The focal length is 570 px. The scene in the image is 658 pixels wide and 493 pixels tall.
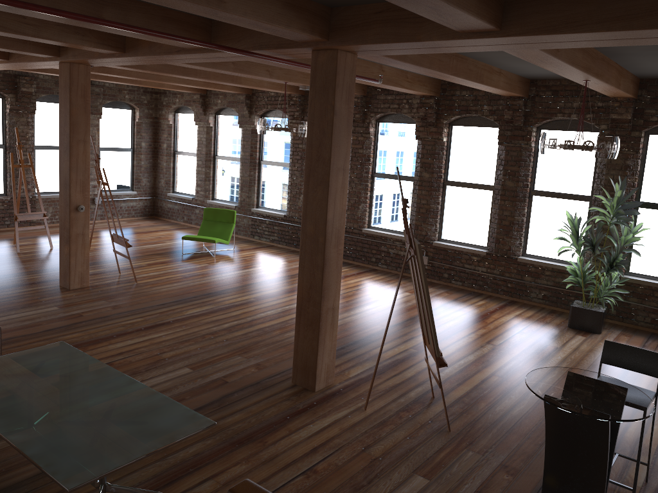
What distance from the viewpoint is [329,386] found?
17.8 feet

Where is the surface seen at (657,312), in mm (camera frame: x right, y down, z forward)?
(4453, 1260, 7728)

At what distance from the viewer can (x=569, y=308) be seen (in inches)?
332

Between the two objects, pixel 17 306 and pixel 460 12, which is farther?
pixel 17 306

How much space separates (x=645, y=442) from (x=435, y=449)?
72.4 inches

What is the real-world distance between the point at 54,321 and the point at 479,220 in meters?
6.41

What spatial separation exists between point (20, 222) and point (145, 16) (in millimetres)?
8710

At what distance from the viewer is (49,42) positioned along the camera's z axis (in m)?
5.97

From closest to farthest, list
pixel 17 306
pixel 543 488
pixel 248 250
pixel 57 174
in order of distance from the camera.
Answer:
pixel 543 488 → pixel 17 306 → pixel 248 250 → pixel 57 174

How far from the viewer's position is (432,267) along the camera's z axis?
32.1 feet

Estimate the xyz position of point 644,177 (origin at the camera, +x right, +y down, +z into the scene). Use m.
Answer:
(4.36, -0.59, 7.88)

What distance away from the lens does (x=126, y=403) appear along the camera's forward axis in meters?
3.66

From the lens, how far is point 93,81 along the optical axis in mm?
12739

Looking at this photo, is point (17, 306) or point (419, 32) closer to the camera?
point (419, 32)

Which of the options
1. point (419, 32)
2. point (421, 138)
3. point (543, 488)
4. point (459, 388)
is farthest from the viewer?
point (421, 138)

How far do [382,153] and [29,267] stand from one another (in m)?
6.20

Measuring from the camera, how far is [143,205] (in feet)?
46.8

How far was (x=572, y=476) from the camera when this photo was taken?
139 inches

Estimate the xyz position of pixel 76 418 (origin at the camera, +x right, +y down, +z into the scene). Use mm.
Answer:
(-1524, 1199, 3431)

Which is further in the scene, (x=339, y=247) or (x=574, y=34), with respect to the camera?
(x=339, y=247)

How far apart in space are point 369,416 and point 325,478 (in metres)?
1.01

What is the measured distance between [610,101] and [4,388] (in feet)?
25.6

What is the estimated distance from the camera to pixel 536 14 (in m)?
3.67
